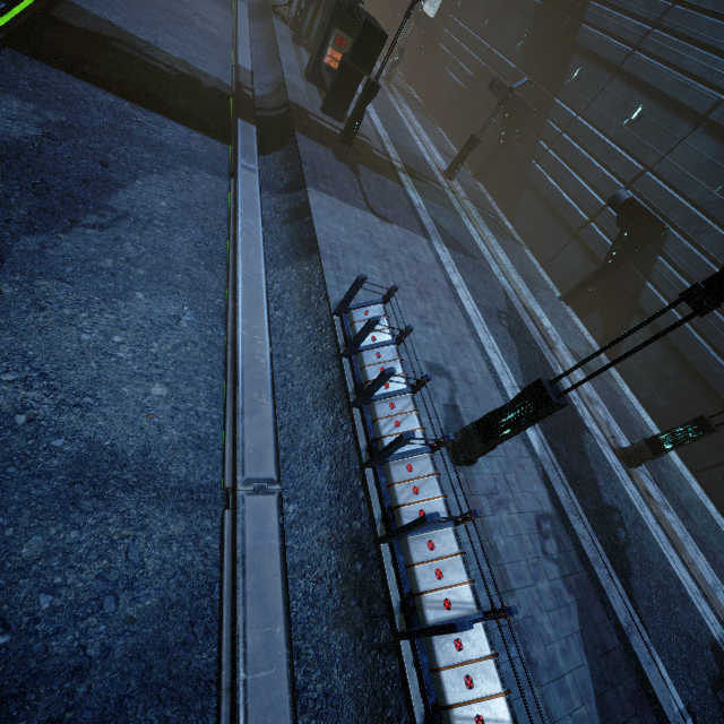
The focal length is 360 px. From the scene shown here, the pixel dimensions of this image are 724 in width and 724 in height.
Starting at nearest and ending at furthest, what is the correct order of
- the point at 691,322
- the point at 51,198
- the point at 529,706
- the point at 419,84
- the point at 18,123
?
the point at 529,706 → the point at 51,198 → the point at 18,123 → the point at 691,322 → the point at 419,84

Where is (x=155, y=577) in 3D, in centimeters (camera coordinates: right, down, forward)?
(-277, 290, 486)

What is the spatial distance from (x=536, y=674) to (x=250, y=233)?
10449 mm

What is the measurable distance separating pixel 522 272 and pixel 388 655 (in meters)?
17.3

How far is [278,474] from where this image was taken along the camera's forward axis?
19.1ft

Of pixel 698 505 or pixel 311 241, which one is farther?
pixel 698 505

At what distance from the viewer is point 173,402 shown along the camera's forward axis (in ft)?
20.9

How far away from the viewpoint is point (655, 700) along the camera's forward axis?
6539 millimetres

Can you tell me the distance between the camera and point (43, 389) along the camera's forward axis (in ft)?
18.0

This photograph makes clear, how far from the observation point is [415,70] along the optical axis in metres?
34.7

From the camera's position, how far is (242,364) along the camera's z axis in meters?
6.70

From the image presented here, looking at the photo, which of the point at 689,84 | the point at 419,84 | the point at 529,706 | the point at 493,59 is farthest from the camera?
the point at 419,84

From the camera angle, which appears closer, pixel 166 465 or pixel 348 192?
pixel 166 465

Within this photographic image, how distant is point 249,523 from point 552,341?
13447mm

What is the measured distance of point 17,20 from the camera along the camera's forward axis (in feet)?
33.9

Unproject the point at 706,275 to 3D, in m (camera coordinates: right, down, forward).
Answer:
(13.48, -3.39, 14.16)

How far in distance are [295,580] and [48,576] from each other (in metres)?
3.12

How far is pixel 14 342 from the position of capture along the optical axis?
5660 mm

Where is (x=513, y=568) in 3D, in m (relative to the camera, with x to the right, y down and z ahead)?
(2.78, 3.80, 6.66)

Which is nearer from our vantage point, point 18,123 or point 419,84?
point 18,123

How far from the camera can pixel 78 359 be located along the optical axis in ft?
19.7

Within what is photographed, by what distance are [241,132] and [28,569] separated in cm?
1283

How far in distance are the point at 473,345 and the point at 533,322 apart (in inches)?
210
